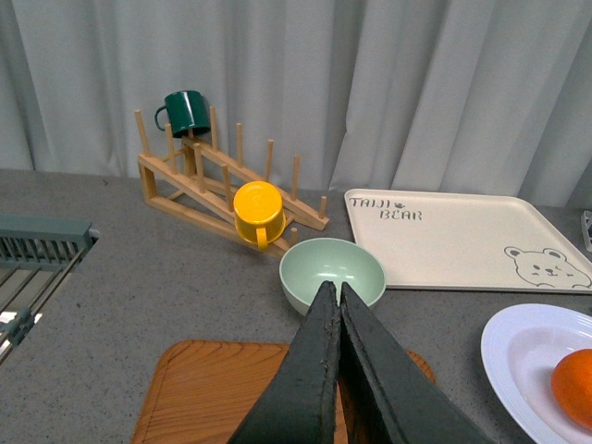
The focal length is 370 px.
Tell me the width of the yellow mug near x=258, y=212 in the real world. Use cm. 6.8 centimeters.
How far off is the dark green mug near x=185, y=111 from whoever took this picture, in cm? 64.9 centimeters.
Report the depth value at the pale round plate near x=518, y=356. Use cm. 43.0 centimeters.
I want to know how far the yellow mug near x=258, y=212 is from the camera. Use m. 0.494 meters.
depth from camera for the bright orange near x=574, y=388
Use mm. 360 millimeters.
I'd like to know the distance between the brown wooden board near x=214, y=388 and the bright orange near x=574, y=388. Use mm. 359 millimeters.
